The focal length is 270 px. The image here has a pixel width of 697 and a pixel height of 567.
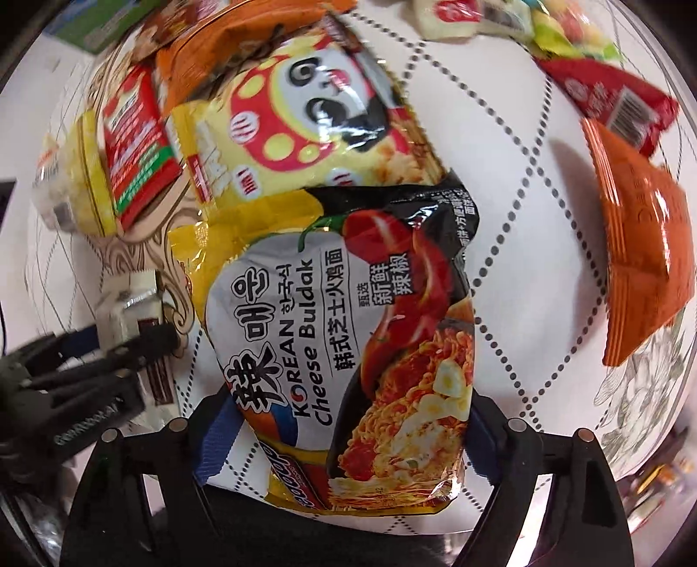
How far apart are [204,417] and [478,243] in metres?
0.121

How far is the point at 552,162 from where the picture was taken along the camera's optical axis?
0.082 metres

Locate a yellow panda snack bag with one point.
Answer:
(314, 131)

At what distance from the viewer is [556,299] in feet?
0.314

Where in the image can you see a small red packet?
(610,100)

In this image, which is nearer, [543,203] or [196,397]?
[543,203]

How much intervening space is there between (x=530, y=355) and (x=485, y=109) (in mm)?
114

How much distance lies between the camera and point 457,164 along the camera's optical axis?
0.094 m

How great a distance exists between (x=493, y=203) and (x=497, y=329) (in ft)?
0.180

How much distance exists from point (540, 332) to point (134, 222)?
239mm

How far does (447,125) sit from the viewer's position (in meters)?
0.089

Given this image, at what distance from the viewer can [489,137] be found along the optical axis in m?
0.086

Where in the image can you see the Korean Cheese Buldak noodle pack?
(349,332)

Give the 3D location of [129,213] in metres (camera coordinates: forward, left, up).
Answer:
(0.127, 0.142, 0.054)

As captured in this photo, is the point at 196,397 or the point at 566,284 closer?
the point at 566,284

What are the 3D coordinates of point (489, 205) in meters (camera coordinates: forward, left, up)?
(0.095, -0.060, 0.037)

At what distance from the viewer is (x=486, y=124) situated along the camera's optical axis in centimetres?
8.5

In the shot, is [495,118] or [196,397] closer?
[495,118]

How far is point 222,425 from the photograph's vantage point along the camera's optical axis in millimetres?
76

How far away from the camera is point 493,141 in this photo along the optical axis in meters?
0.087
